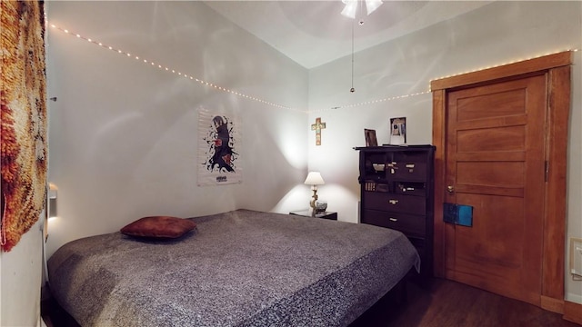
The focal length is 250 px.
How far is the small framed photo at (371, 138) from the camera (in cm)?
308.7
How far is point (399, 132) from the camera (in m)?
3.04
